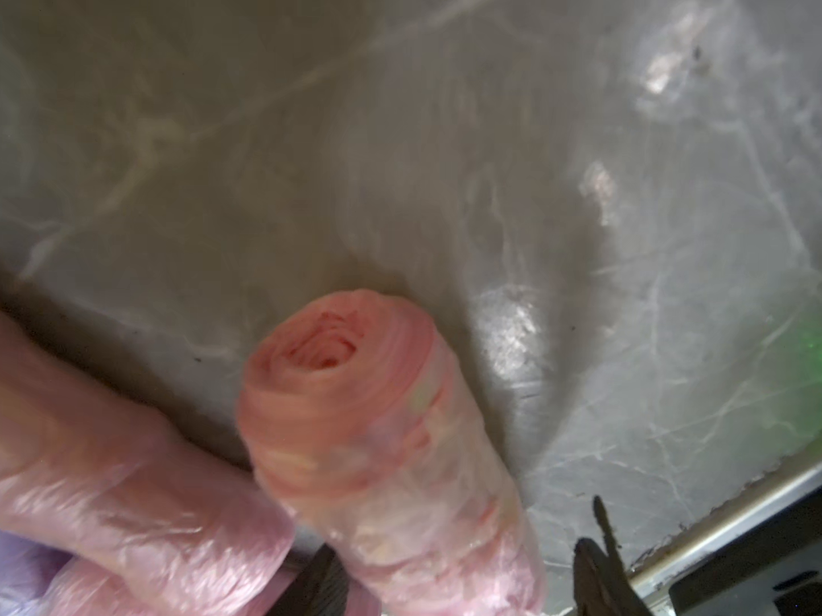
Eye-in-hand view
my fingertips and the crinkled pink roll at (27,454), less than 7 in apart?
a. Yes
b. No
a
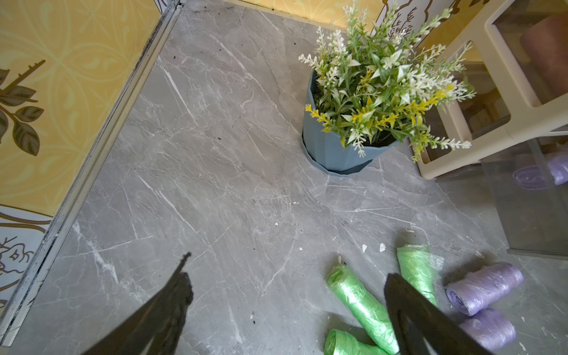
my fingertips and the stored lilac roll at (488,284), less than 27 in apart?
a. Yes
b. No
a
